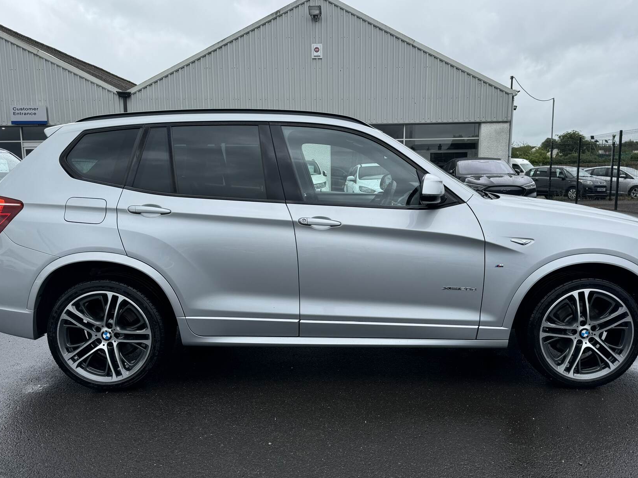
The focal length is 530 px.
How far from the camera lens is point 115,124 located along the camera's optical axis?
3.70 meters

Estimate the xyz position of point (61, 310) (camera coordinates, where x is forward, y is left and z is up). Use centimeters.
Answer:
(352, 168, -46)

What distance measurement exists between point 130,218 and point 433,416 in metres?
2.27

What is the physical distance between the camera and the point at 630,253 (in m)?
3.35

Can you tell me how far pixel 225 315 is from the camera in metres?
3.46

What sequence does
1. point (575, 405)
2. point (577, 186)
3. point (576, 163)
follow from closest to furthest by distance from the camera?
point (575, 405) < point (577, 186) < point (576, 163)

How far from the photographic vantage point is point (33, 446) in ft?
9.68

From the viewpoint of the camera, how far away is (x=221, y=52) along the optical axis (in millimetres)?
21043

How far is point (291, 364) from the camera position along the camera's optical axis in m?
4.13

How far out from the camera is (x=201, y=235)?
3405 mm

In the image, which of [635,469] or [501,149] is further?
[501,149]

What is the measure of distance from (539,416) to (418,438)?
81cm

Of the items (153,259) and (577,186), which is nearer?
(153,259)

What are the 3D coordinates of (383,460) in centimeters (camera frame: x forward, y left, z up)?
(273, -33, -115)

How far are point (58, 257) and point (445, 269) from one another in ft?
8.08

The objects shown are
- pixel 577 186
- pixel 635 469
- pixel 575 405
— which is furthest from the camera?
pixel 577 186

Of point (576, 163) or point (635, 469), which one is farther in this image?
point (576, 163)

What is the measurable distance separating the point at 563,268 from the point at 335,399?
5.59 ft

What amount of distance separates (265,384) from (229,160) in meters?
1.57

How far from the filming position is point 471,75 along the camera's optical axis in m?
20.5

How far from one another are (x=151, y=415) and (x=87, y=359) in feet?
2.20

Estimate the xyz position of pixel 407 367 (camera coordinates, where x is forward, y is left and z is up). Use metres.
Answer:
(4.00, -0.67, -0.98)

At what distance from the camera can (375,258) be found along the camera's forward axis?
3332mm
